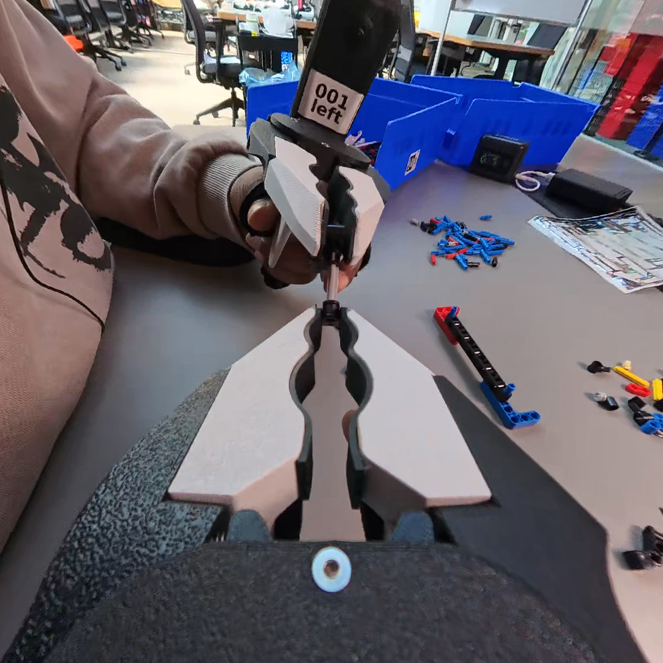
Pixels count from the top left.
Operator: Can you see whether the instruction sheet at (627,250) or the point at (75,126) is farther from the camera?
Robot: instruction sheet at (627,250)
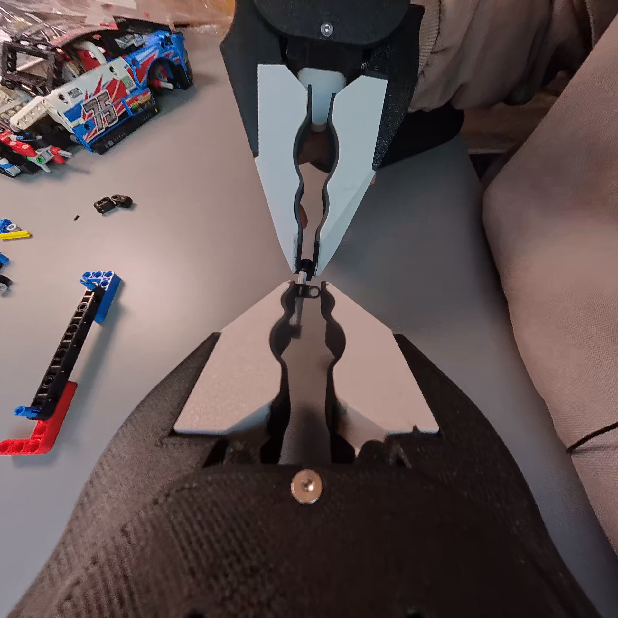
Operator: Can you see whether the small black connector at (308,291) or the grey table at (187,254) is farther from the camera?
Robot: grey table
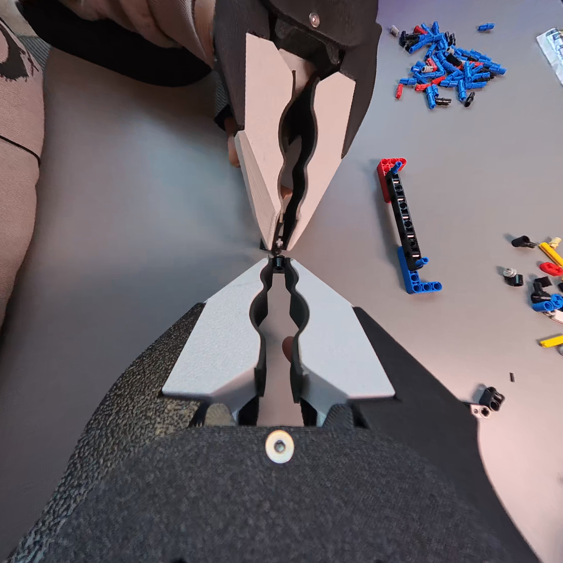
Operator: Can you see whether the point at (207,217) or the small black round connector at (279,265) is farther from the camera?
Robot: point at (207,217)
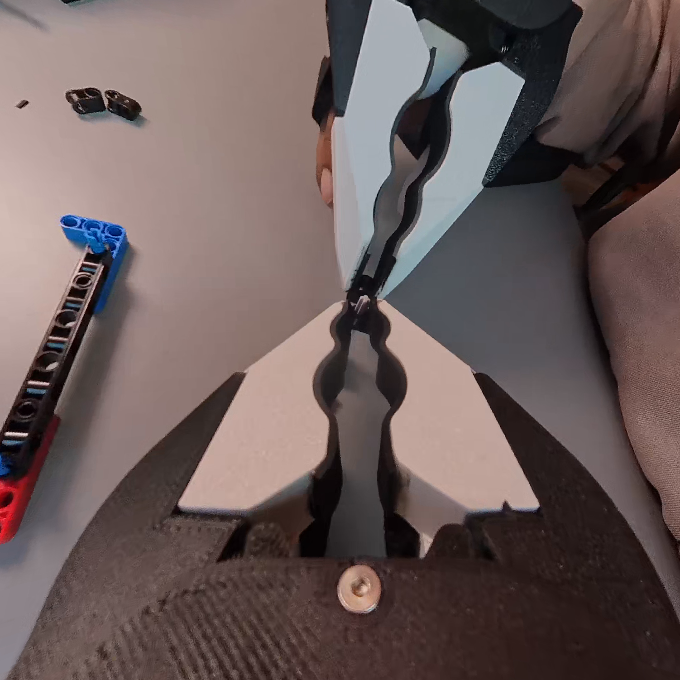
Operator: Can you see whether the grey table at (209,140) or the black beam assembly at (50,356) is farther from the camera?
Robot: grey table
